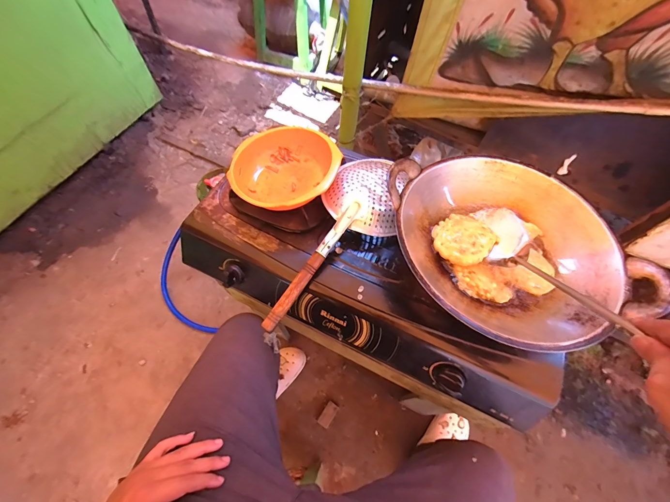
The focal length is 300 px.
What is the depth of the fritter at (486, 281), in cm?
47.4
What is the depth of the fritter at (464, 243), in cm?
49.5
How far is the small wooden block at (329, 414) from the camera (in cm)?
99.5
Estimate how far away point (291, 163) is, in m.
0.547
